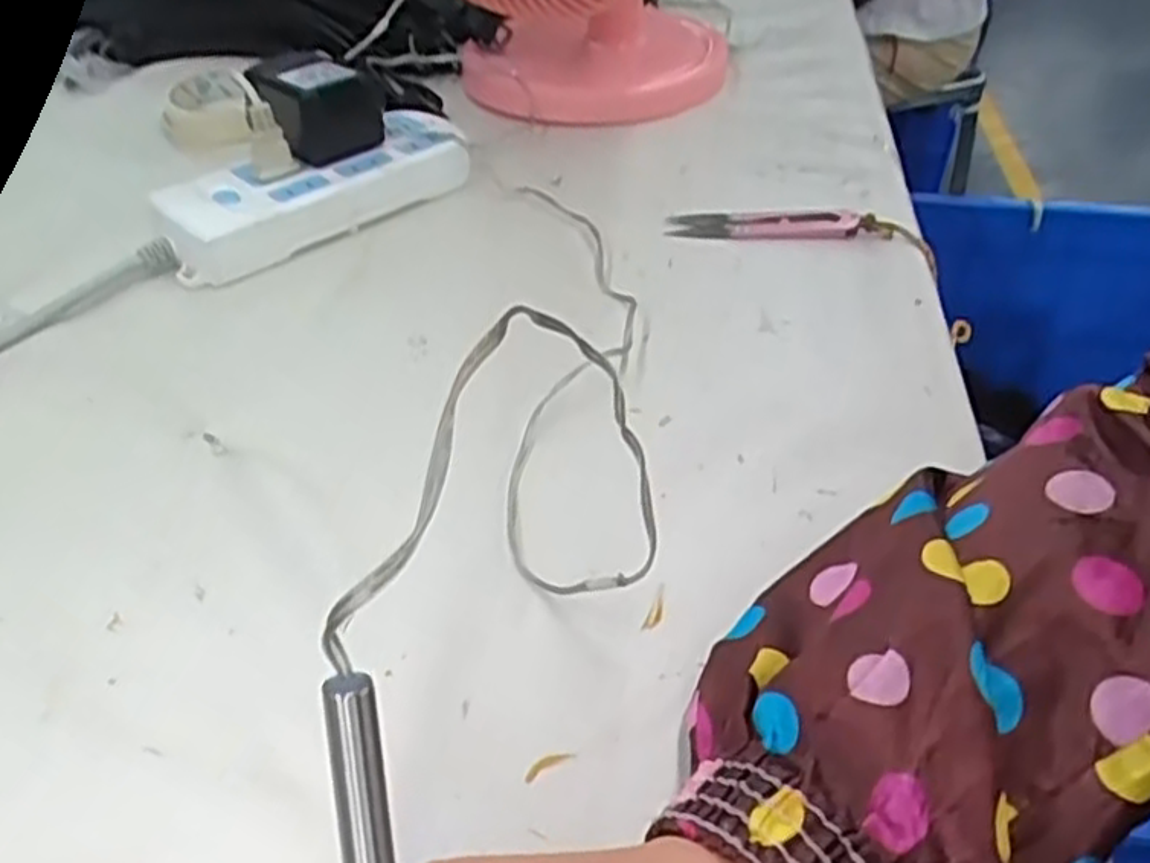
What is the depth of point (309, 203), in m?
0.525
